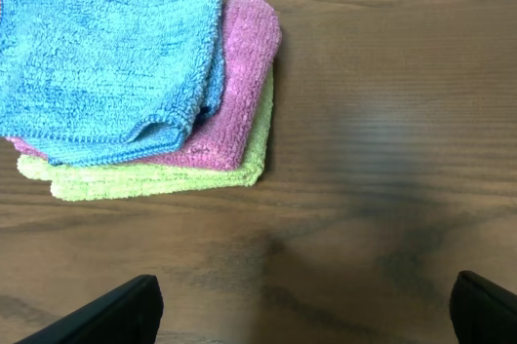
fingertip move to the purple cloth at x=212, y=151 (L/R, U/D, F/B)	Left by 5 centimeters, up by 1 centimeter, forward by 9 centimeters.
